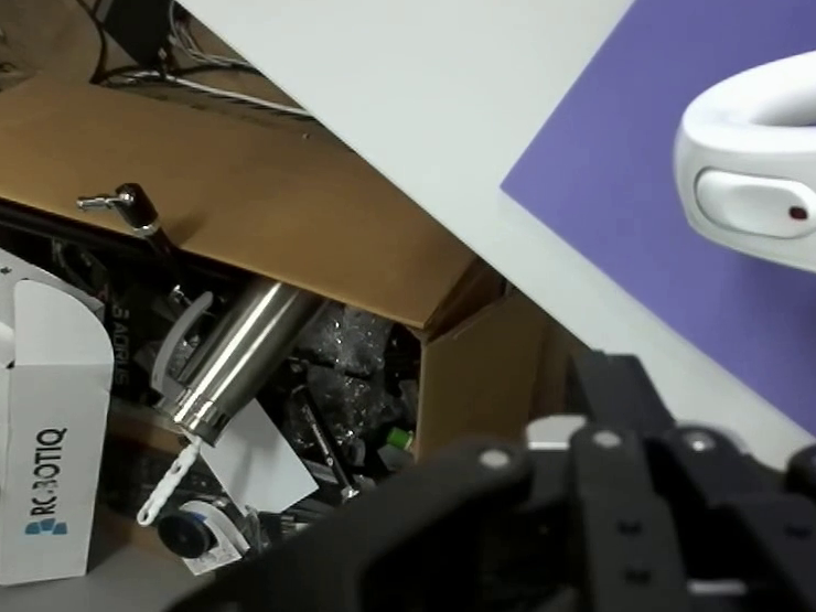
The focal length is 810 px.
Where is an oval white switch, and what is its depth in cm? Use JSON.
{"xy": [763, 206], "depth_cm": 21.5}
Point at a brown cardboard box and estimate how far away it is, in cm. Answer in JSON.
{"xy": [274, 203], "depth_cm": 97.6}
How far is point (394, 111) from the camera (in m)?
0.441
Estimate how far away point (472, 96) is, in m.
0.420
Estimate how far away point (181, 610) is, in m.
0.089
